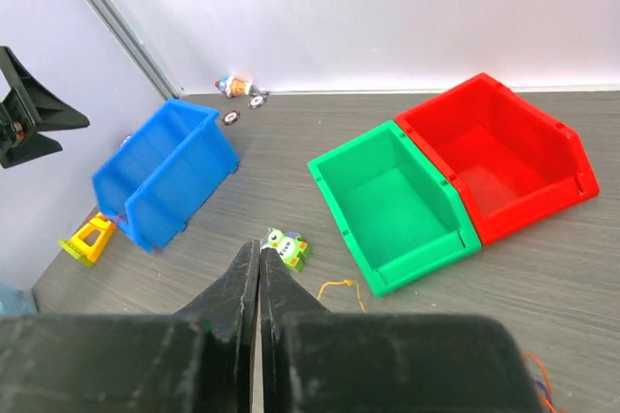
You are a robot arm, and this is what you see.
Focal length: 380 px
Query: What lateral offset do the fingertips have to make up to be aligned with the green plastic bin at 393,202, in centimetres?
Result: right 16.7cm
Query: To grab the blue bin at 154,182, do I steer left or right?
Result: left
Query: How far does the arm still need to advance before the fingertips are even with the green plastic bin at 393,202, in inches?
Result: 9.3in
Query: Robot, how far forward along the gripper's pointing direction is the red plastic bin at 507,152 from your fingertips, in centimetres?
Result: 26.5cm
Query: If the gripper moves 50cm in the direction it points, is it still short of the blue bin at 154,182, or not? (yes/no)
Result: no
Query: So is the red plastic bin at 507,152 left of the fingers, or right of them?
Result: right
